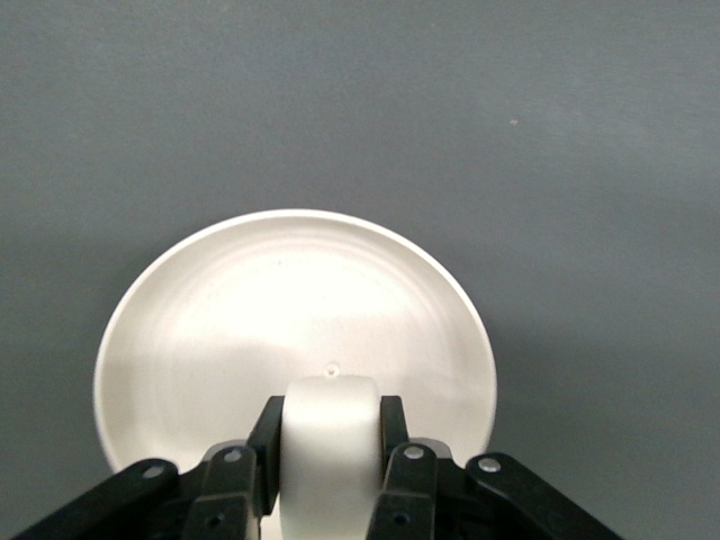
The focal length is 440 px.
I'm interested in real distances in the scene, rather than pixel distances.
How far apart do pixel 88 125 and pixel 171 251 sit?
0.250ft

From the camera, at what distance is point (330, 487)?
5.37 inches

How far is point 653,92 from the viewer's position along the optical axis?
0.728 feet

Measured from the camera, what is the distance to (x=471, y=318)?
8.47 inches

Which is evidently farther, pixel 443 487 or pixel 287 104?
pixel 287 104

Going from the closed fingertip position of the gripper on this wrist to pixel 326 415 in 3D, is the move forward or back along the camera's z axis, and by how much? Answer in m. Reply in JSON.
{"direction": "back", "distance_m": 0.024}

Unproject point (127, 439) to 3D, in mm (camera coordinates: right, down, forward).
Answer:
(-121, 84, 222)

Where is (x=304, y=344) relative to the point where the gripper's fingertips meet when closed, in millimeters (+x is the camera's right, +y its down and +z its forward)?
(-21, -25, 70)

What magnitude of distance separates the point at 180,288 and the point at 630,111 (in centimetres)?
24.8

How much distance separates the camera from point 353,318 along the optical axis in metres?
0.234

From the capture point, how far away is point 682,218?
23.9cm

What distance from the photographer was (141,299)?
0.209 metres

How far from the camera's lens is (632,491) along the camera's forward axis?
0.913 feet

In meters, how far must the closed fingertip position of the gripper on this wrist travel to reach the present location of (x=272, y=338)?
0.083

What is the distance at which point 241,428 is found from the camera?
0.795ft

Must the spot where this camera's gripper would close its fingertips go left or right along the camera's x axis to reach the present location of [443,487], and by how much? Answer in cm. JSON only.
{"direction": "right", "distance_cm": 3.1}

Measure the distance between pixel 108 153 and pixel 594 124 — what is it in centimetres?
24.6

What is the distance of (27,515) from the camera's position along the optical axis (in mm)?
256

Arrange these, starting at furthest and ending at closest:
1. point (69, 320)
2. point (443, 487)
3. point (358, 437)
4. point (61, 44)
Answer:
point (69, 320) > point (61, 44) > point (358, 437) > point (443, 487)

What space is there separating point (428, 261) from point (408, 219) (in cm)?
3.1

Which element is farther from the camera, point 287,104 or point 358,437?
point 287,104

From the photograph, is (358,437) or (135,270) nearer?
(358,437)

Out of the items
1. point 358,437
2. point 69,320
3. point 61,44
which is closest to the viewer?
point 358,437

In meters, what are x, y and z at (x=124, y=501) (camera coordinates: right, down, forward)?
(-0.055, 0.052, 0.100)

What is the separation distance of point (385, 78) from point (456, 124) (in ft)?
0.138

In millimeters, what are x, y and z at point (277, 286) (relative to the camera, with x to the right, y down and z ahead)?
(-45, 6, 226)

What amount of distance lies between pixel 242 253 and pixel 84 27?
125mm
